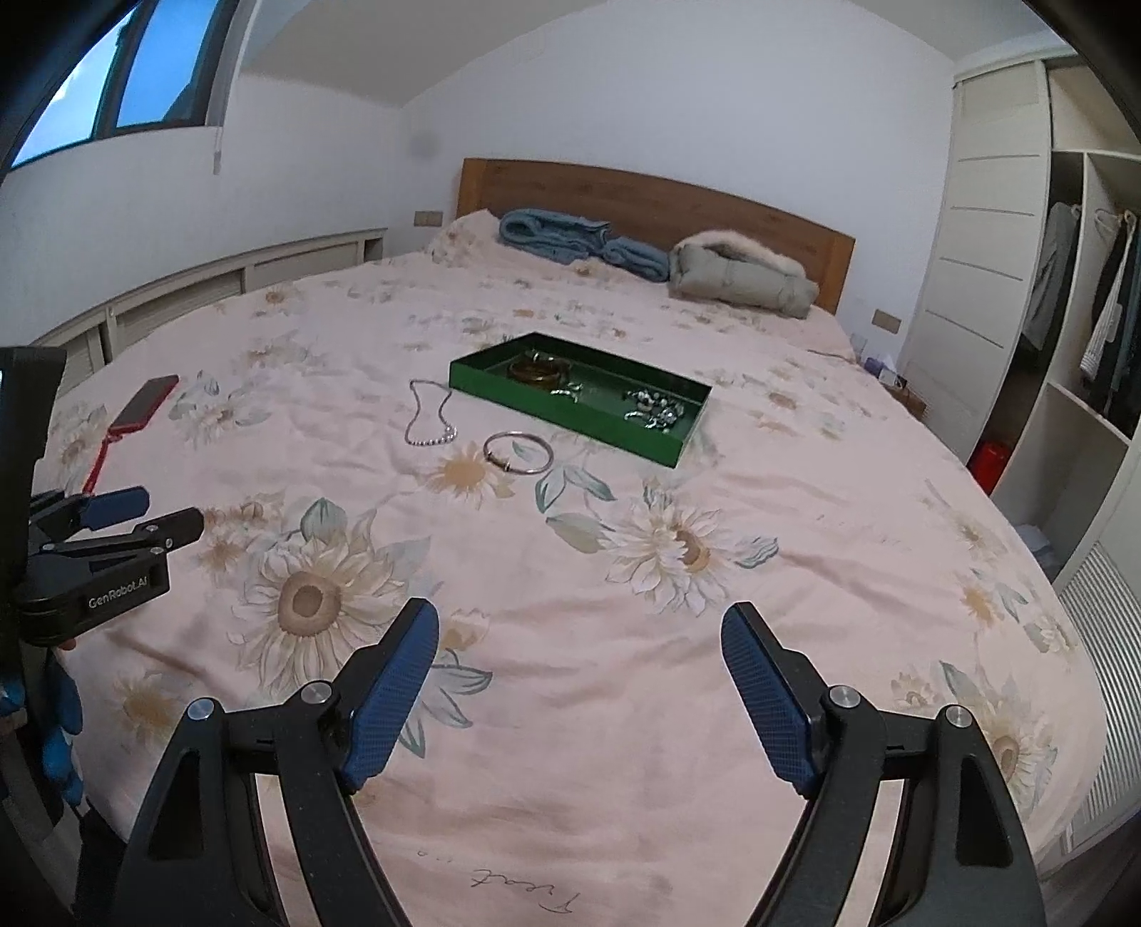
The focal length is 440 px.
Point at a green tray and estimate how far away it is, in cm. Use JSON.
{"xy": [604, 374], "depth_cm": 65.4}
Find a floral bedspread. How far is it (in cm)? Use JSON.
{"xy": [580, 767], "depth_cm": 20.0}
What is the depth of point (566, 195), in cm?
167.7
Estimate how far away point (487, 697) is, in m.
0.23
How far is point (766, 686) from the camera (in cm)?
8.3
